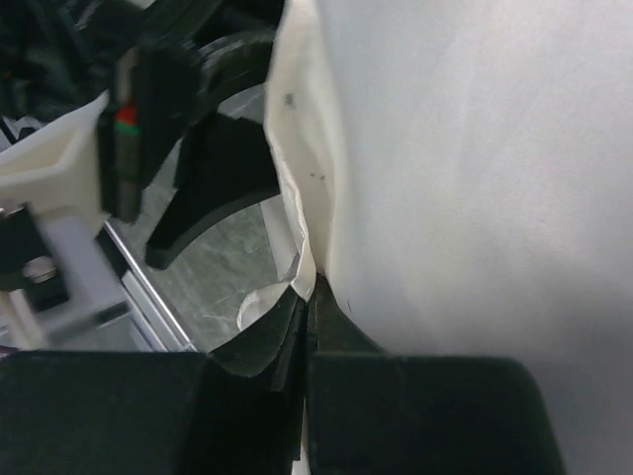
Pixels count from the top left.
**Can you see whether pixel 264,170 or pixel 115,127 is farther from the camera?**
pixel 264,170

**I need to know: is pixel 41,306 over 40 millimetres from the camera? (yes/no)**
yes

**need distance pixel 169,79 to pixel 40,45
Answer in millimeters. Digits only.**
64

**How do pixel 40,45 and pixel 157,227 compare, which is closer to the camera?**
pixel 40,45

